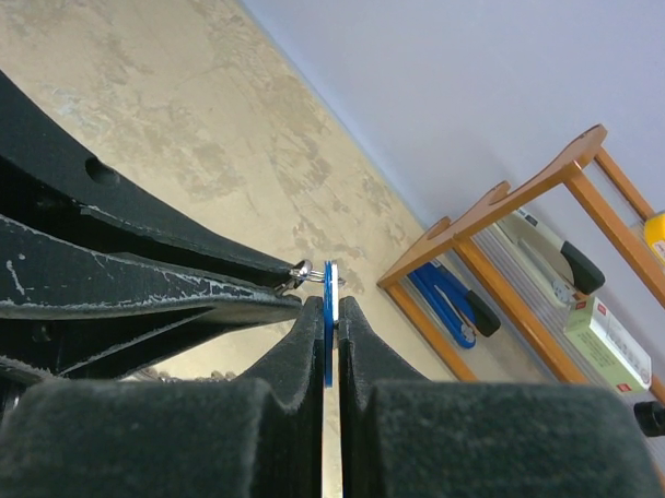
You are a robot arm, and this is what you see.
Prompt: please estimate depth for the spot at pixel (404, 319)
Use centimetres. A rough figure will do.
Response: 59 cm.

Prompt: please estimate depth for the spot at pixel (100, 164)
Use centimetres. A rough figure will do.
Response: 11 cm.

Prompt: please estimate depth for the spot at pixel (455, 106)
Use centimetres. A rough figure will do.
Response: 61 cm.

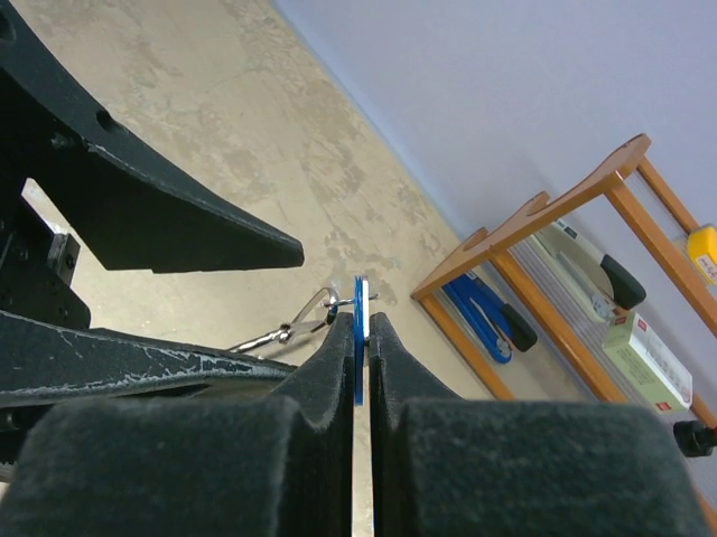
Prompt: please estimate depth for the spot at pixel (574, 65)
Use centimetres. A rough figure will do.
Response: 52 cm.

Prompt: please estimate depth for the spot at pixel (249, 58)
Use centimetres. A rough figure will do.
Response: 62 cm.

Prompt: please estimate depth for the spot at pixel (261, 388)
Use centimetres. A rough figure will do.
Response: 14 cm.

